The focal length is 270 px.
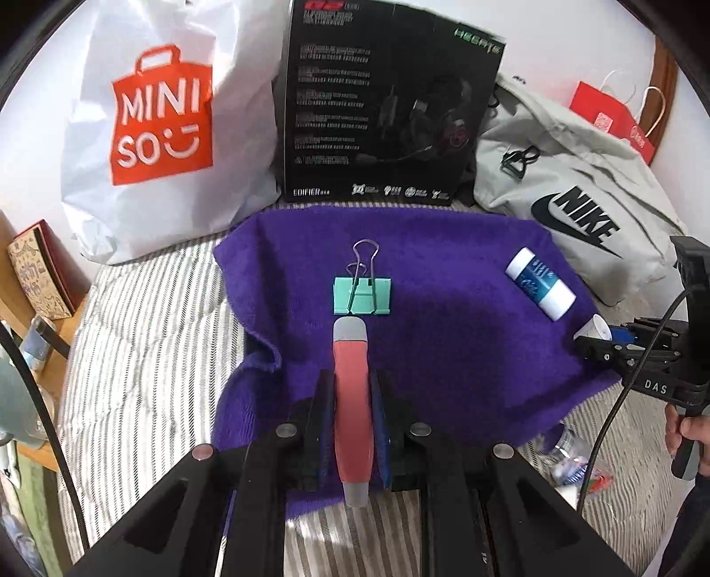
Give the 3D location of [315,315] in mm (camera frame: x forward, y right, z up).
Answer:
(195, -28, -19)

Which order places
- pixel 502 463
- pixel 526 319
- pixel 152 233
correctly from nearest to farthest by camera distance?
pixel 502 463 → pixel 152 233 → pixel 526 319

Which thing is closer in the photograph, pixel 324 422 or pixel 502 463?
pixel 502 463

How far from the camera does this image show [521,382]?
181 millimetres

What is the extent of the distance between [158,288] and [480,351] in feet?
0.922

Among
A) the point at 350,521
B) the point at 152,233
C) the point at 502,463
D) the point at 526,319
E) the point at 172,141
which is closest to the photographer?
the point at 502,463

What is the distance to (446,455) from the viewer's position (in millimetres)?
60

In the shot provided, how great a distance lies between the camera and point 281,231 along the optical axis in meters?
0.218

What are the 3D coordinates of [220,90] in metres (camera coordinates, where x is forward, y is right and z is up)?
(0.129, -0.087, 0.133)

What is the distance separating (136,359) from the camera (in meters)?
0.157

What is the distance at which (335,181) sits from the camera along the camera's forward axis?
0.279 metres

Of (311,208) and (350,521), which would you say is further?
(311,208)

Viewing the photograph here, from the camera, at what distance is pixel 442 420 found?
0.157 metres

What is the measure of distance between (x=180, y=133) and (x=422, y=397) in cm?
24.5

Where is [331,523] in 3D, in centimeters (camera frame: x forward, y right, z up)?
(11.3, -1.3, -13.4)

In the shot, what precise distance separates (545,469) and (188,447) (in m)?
0.259

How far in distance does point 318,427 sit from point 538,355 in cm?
21.6

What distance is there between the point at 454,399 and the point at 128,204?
0.291 m

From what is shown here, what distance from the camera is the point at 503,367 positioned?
18.8 cm

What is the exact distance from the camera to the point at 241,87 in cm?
14.2

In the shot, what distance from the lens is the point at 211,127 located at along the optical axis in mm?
145

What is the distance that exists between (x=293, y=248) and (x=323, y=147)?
11.1 centimetres

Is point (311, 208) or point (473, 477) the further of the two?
point (311, 208)
